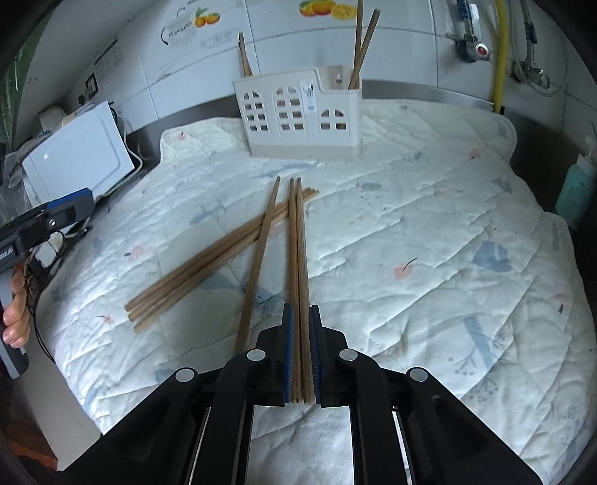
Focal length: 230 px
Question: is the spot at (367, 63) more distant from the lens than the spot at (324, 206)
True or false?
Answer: true

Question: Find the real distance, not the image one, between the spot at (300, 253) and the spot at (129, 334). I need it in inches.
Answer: Looks like 6.8 in.

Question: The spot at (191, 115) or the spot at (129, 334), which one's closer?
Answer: It looks like the spot at (129, 334) is nearer.

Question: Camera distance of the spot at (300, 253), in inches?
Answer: It's 7.5 in away.

